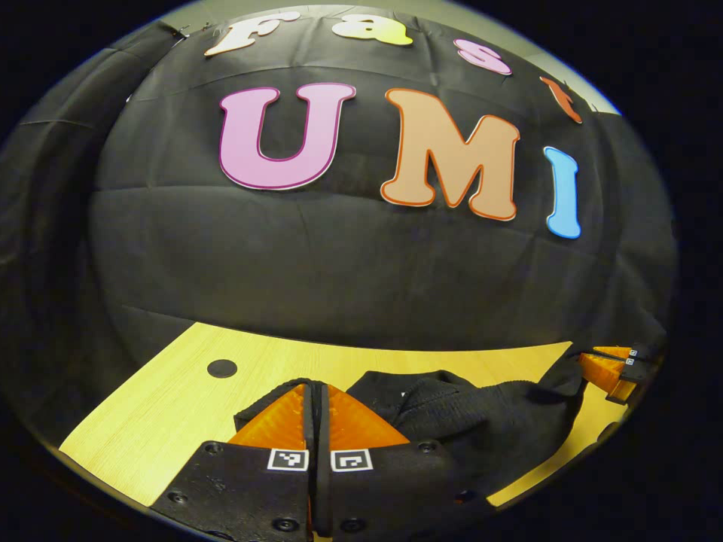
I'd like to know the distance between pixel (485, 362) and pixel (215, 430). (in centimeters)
approx 54.7 cm
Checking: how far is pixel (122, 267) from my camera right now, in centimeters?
Somewhere near 36.5 cm.
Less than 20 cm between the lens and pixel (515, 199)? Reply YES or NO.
NO
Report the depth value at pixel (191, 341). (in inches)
About 13.4 in.
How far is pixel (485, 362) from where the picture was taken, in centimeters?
Around 47.1 cm.
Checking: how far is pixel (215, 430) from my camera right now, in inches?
It's roughly 7.2 in from the lens.
